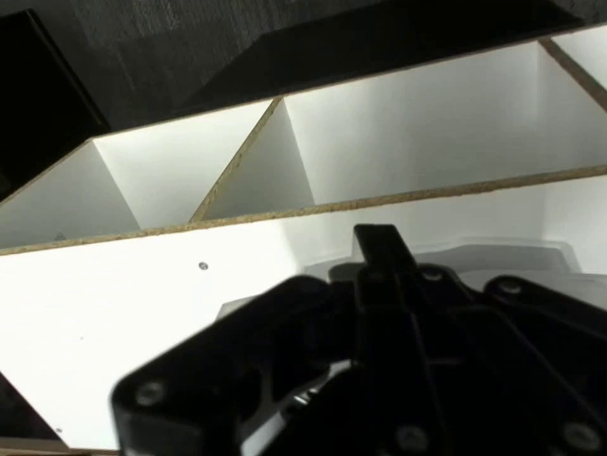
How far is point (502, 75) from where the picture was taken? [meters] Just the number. 0.518
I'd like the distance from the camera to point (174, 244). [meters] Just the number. 0.350
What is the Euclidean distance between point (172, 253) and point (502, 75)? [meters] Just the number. 0.405
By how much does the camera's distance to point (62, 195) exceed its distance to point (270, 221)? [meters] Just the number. 0.284
